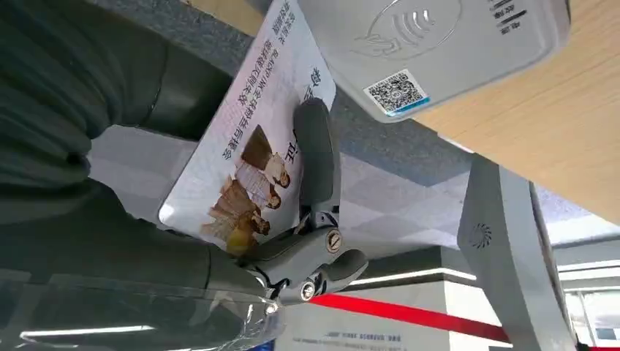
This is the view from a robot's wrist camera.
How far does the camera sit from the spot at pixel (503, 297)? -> 997 millimetres.
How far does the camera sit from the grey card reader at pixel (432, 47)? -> 120 millimetres.
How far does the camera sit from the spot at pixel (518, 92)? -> 177 millimetres.
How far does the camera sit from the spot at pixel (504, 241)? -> 1044 millimetres.
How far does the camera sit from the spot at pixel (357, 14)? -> 112 millimetres.
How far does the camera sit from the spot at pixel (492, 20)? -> 108 millimetres.
